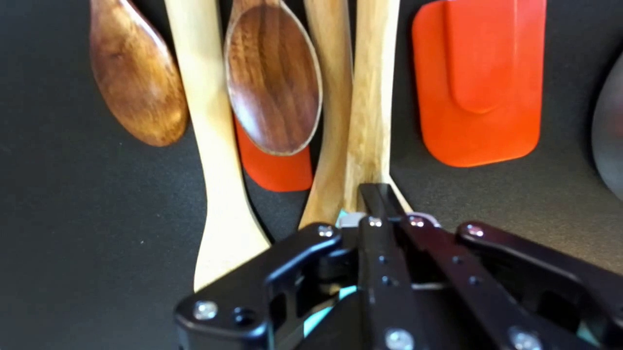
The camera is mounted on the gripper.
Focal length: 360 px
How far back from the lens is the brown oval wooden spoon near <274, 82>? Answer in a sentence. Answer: The brown oval wooden spoon near <274, 82> has a depth from the camera of 6.2 inches.
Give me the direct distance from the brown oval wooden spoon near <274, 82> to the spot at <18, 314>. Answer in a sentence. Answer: The distance separating the brown oval wooden spoon near <274, 82> and the spot at <18, 314> is roughly 9.5 inches.
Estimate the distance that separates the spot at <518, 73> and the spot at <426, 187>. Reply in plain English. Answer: Straight-line distance, the spot at <518, 73> to the spot at <426, 187>: 2.9 inches.
